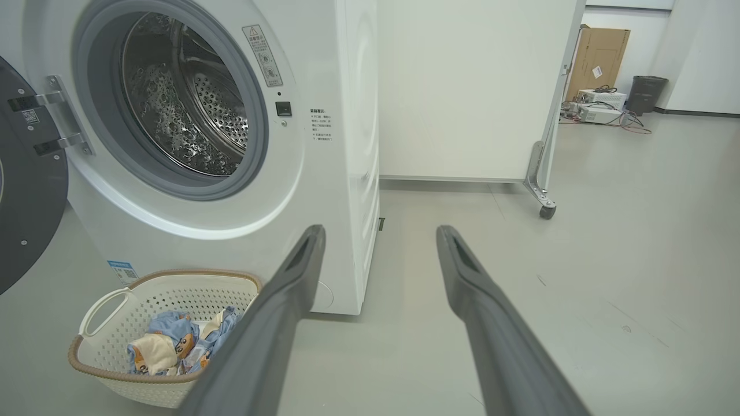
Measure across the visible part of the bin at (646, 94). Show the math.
Real size ≈ 24.4 cm
Opposite edges: (631, 86), (658, 100)
Size in the image = √((658 − 631)² + (100 − 86)²) = 30 px
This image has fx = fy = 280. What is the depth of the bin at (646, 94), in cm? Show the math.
Depth = focal length × real size / size in the image = 280 × 24.4 / 30 = 227.7 cm
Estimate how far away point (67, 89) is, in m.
0.445
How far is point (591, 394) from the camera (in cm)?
48.6
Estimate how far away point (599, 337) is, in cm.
58.3
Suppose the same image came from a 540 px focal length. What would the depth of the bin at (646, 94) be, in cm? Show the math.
Depth = focal length × real size / size in the image = 540 × 24.4 / 30 = 439.2 cm
